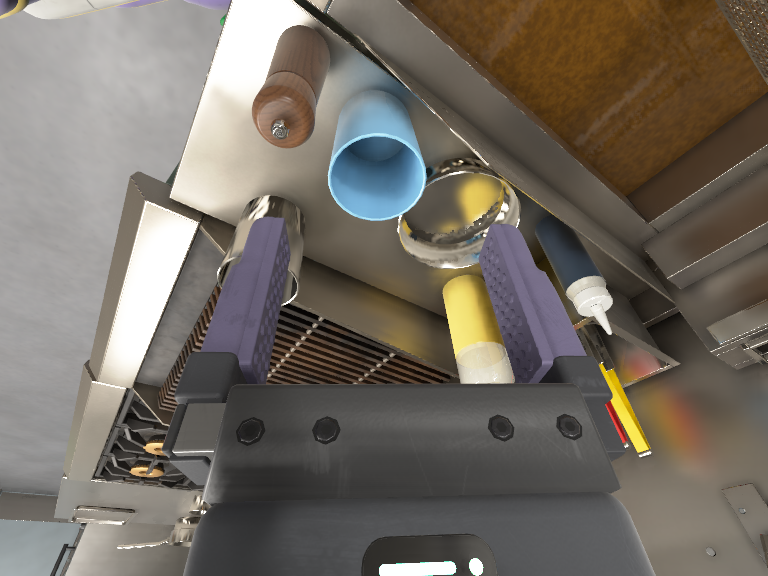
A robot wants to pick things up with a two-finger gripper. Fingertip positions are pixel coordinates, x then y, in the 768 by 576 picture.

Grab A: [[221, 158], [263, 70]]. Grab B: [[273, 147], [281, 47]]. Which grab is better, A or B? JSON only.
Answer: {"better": "B", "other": "slips"}

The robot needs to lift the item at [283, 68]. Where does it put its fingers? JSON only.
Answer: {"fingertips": [[244, 81], [328, 122]]}

